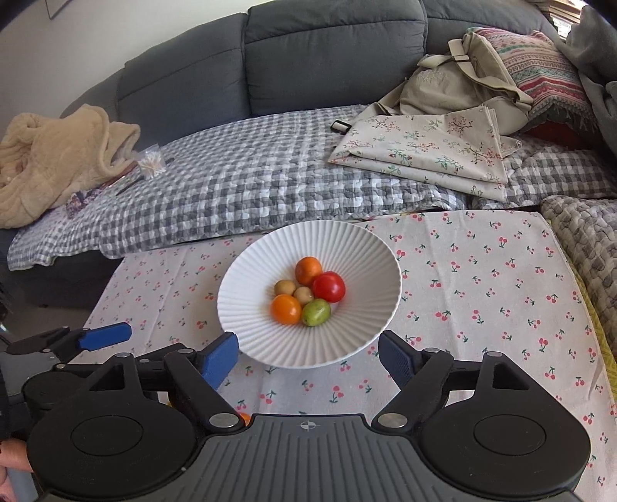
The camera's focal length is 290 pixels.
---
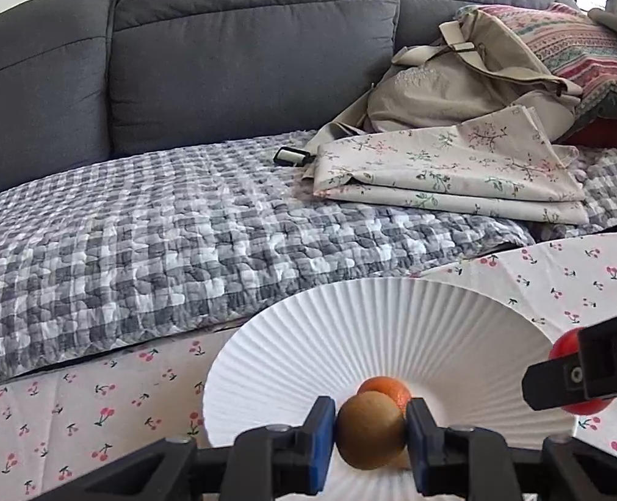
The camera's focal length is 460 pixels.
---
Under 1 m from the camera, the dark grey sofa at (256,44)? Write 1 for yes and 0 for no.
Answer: 1
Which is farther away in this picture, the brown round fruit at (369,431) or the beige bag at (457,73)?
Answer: beige bag
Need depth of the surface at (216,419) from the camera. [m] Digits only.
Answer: 0.230
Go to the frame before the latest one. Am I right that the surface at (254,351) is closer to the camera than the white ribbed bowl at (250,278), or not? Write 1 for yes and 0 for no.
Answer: 1
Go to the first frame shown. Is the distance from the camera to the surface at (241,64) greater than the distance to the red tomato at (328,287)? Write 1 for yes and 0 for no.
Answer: 1
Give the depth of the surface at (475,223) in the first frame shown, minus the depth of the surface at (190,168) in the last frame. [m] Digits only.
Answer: -0.308
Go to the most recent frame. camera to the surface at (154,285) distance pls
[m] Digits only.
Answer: 0.377
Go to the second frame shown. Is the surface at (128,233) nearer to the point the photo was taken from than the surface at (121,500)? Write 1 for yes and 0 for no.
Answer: 0
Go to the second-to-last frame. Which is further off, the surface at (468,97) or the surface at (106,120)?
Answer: surface at (106,120)
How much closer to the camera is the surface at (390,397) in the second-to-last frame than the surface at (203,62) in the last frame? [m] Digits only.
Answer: 0.545
